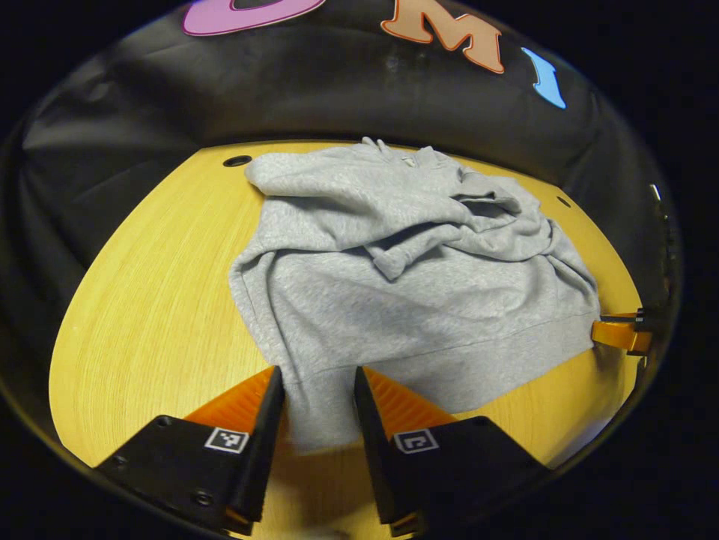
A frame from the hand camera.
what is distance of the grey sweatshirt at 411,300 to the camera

It's about 7 inches away.

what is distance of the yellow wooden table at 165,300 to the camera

It's about 6 inches away.

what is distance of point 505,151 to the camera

It's about 18 inches away.

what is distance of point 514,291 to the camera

It's about 8 inches away.

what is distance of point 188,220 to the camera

It's about 9 inches away.

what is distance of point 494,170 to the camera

It's about 19 inches away.

